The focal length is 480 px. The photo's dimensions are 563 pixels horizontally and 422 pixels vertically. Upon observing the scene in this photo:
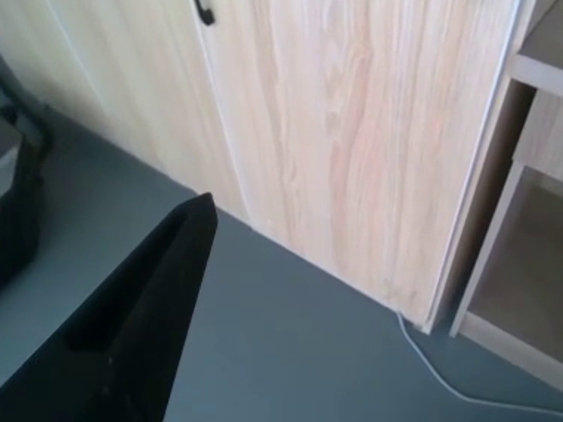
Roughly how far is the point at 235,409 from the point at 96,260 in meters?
0.529

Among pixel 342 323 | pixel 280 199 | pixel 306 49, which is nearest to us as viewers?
pixel 306 49

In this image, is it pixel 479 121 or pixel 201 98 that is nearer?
pixel 479 121

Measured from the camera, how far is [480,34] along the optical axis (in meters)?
0.458

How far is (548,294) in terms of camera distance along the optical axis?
91.7cm

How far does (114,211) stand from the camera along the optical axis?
1362mm

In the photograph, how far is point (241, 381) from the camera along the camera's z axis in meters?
1.033

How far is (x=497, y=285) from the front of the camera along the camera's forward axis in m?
0.947

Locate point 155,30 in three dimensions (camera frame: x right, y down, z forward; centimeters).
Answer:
(-18.9, -27.8, 80.4)

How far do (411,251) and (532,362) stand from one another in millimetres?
379

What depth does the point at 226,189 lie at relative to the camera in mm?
1055

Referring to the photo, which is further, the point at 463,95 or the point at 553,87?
the point at 463,95

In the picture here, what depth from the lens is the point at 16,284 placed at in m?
1.267

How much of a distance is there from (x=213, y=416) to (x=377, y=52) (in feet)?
2.558

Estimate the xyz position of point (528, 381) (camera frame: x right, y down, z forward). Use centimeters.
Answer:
(51.2, 35.7, 94.3)

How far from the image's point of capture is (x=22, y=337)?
1.179 m

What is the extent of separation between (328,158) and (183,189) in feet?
2.262

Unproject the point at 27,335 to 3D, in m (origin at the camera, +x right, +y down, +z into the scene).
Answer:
(-0.557, 0.280, 1.179)

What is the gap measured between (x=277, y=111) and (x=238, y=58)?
0.299 ft

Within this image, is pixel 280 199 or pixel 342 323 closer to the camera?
pixel 280 199

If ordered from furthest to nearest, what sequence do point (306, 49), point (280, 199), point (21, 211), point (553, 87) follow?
point (21, 211)
point (280, 199)
point (306, 49)
point (553, 87)

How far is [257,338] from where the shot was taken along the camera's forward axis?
1.086m

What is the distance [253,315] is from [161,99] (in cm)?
49.6
